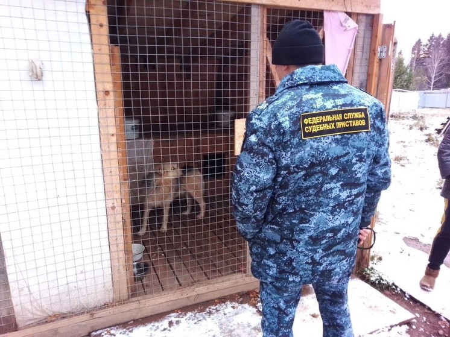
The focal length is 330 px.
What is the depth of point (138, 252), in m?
3.21
